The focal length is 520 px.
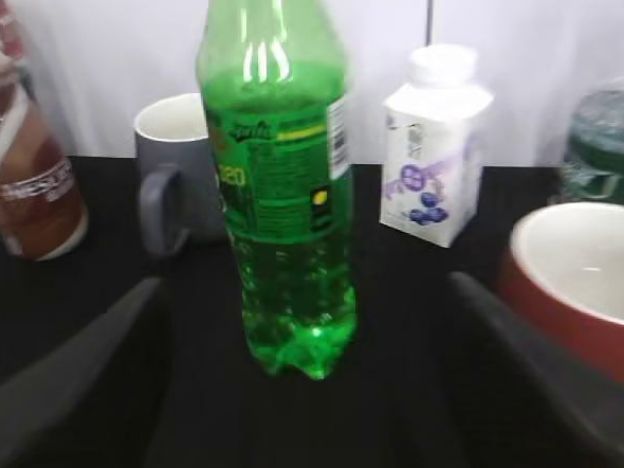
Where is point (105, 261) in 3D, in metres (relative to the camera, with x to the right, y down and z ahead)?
(-0.161, 0.021, 0.409)

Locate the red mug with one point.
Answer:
(595, 282)

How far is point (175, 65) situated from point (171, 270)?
0.242 m

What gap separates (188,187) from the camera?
0.378m

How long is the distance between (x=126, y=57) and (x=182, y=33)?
0.068m

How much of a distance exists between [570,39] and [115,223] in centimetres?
41.6

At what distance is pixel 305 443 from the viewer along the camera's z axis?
26.8 centimetres

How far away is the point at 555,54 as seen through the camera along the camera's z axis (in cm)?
43.9

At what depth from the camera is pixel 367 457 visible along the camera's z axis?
0.850ft

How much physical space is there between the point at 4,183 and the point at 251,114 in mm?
252

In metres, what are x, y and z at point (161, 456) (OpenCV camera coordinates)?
(-0.077, 0.113, 0.272)

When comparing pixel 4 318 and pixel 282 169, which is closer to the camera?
pixel 282 169

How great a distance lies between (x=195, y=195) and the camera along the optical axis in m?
0.382

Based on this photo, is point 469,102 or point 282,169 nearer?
point 282,169

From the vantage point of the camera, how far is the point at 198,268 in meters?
0.389

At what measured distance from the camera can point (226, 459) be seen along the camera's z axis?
267mm

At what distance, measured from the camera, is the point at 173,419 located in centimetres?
28.9

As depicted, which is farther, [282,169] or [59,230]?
[59,230]
